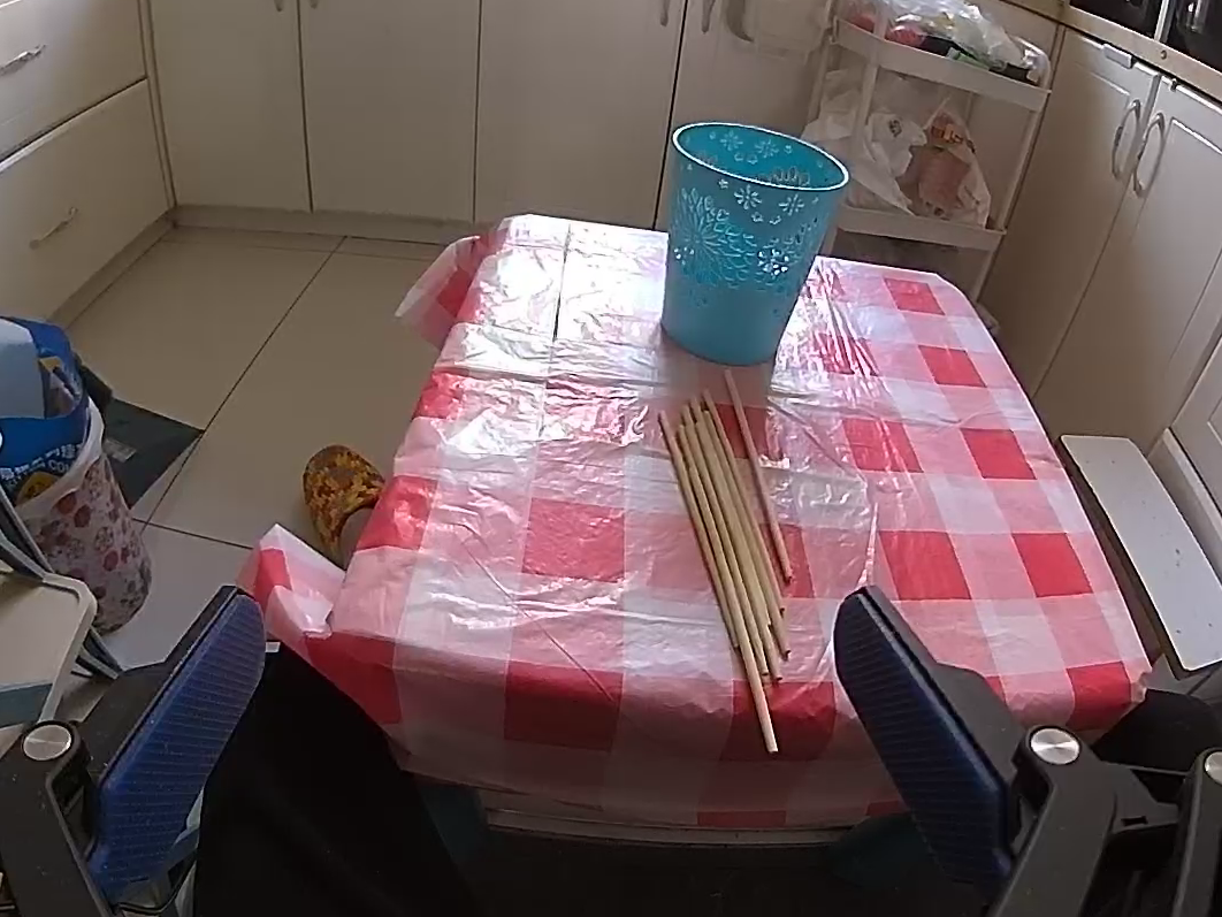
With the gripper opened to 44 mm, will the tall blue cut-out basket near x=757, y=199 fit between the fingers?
No

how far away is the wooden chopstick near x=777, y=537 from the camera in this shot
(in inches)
Roughly 15.7 in.

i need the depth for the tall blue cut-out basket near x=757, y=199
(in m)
0.442 m, roughly.

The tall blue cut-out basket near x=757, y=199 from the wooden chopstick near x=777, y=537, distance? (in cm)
That's roughly 21.8 cm.

